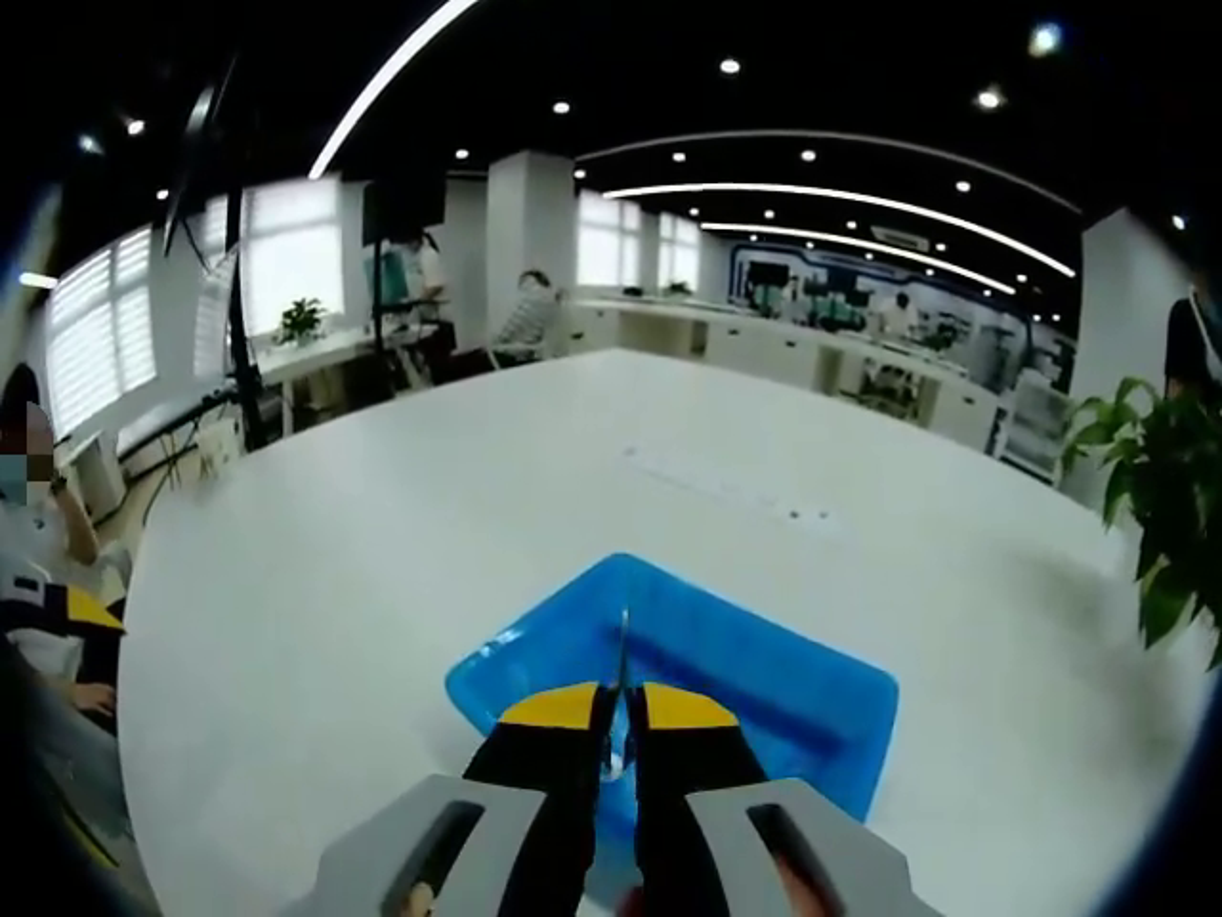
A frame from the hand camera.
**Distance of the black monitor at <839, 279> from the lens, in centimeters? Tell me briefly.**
The camera is 396.7 cm from the black monitor at <839, 279>.

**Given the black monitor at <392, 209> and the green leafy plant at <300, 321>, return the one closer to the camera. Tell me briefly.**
The black monitor, I think.

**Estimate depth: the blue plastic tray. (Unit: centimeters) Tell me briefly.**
Roughly 16.3 cm from the viewpoint.

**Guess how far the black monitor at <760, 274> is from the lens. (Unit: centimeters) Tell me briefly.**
The depth is 453.4 cm.

